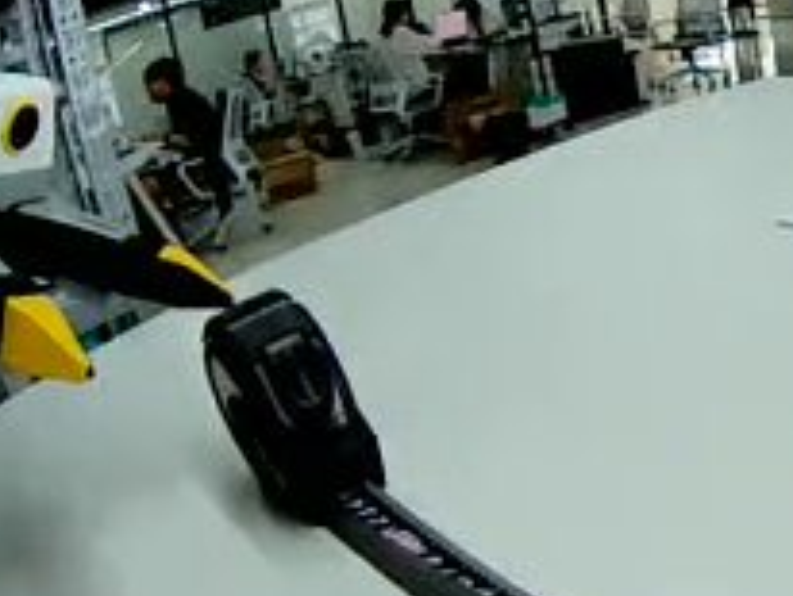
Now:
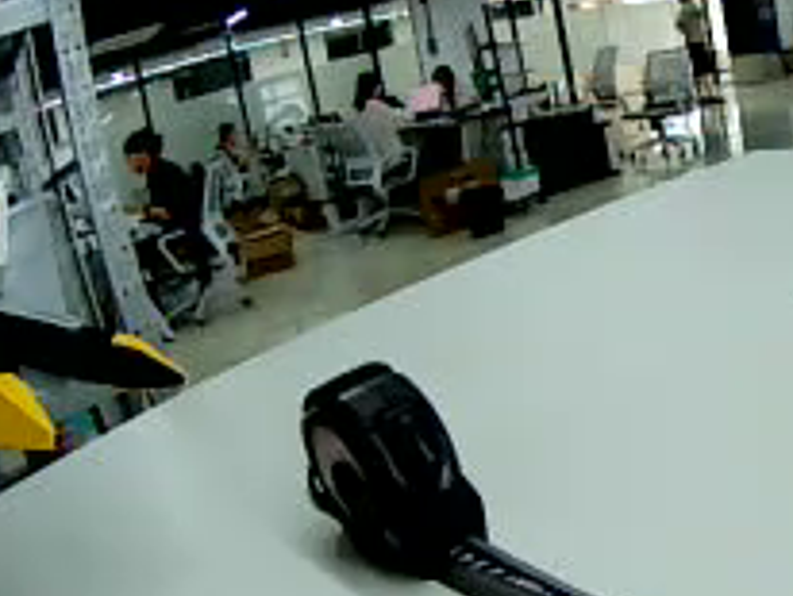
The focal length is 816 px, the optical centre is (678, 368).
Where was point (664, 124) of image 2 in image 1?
[694, 55]
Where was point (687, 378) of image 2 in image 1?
[643, 314]
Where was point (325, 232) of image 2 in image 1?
[349, 158]
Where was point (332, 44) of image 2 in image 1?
out of view
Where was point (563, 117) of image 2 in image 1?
[593, 46]
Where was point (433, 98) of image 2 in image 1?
[459, 25]
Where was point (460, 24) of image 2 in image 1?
out of view
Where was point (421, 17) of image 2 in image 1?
out of view
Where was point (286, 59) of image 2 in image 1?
out of view
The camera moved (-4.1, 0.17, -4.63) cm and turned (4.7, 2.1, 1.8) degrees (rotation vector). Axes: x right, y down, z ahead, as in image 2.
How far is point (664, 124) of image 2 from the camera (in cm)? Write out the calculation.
Match in image 1: (694, 55)
Lens distortion: too large to triangulate
Depth by eye ≈ 493.5 cm
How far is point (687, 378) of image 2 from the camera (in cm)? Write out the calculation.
Match in image 1: (643, 314)
Lens distortion: small
Without the rotation = (643, 314) rotated by (-4.7, -2.1, -1.8) degrees = (612, 383)
Disparity in x = 612 − 687 = -75 px
Pixels from centre = 612 − 678 = -66 px
Depth = (focal length × move right − pixels from centre × move ahead) ÷ disparity = (816 × (-4.1) − (-66) × (-4.63)) ÷ (-75) = (-3345.6 − 305.58) ÷ (-75) = -3651.18 ÷ (-75) = 48.7 cm
